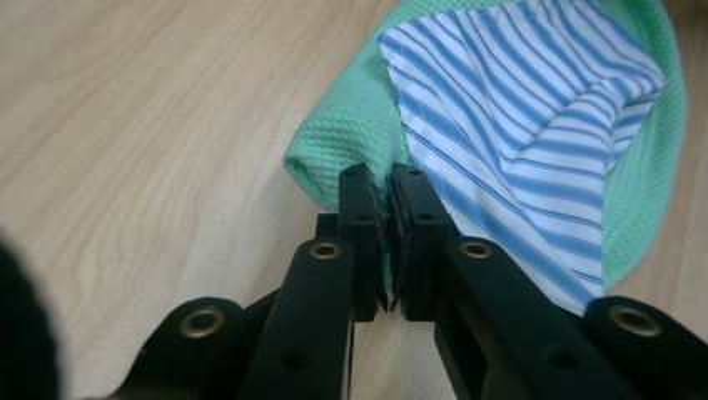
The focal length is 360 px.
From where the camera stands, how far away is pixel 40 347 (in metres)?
0.12

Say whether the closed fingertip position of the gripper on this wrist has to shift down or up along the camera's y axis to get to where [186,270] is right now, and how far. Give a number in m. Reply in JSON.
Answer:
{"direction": "down", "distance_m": 0.020}

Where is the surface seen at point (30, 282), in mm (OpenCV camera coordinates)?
(-116, 30, 129)

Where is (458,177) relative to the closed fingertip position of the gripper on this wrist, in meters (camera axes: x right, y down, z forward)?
(0.019, -0.013, -0.011)

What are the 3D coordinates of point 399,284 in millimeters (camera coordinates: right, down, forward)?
(11, 19, 82)

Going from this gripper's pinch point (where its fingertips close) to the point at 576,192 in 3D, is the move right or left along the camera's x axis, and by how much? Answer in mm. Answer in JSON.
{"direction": "right", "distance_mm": 60}

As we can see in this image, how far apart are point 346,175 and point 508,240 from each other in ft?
0.17

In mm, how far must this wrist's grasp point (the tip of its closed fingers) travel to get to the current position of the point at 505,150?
49

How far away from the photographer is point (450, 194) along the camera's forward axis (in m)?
0.10

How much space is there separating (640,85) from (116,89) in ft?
0.72

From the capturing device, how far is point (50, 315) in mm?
125

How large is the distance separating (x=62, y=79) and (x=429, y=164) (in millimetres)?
172

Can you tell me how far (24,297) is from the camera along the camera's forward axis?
12.7cm

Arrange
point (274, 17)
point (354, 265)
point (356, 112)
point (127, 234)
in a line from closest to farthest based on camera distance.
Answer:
point (354, 265), point (356, 112), point (127, 234), point (274, 17)

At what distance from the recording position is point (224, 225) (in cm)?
14.0

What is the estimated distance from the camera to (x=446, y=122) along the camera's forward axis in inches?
3.99

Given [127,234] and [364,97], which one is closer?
[364,97]

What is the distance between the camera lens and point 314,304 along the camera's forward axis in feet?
0.20

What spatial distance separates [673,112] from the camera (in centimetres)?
14.8

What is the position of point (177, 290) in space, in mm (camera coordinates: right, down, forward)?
(-63, 33, 130)

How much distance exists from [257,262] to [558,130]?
0.390 feet

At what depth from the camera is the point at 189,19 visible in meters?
0.18

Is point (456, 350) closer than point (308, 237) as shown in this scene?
Yes

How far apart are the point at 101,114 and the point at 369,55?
12.5 cm

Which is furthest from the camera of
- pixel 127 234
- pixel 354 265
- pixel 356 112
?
pixel 127 234

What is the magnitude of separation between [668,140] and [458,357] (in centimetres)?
14.5

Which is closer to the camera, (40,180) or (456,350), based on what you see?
(456,350)
